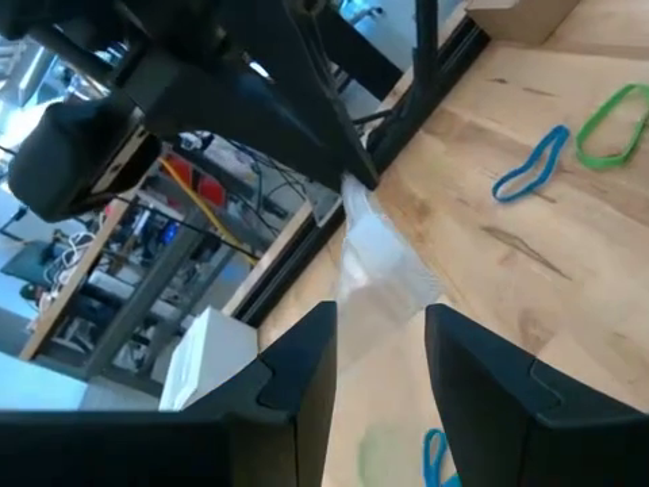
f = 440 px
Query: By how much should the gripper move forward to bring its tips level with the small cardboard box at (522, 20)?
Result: Still 36.9 cm.
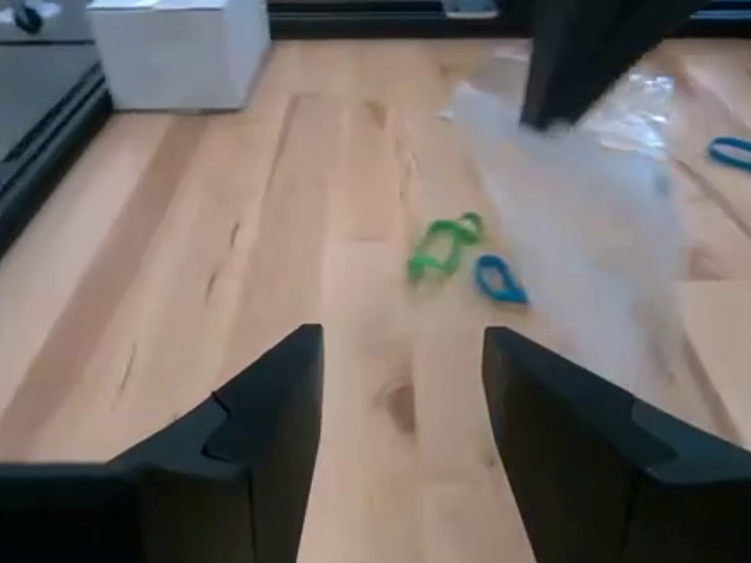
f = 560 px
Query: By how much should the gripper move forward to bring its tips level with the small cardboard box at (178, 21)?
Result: Still 33.7 cm.
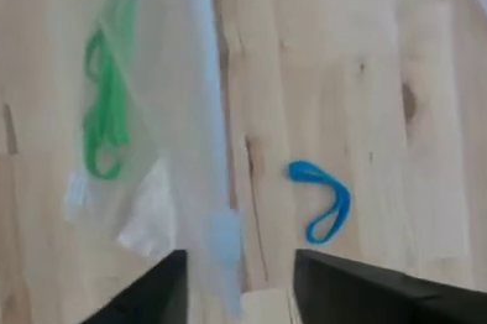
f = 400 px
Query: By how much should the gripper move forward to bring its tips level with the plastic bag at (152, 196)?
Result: Still 12.4 cm.
